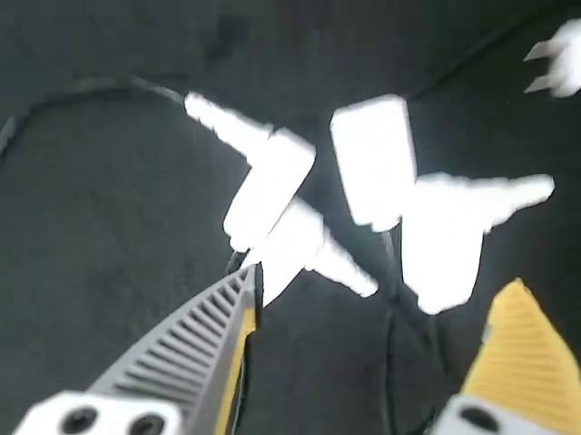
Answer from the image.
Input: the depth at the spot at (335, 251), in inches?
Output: Approximately 8.5 in.
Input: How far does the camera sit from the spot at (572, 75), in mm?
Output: I'd say 180 mm.
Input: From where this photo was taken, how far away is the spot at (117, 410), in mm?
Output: About 71 mm.
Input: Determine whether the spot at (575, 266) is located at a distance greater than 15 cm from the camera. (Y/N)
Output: Y.
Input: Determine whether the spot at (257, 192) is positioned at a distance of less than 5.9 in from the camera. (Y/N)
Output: N.
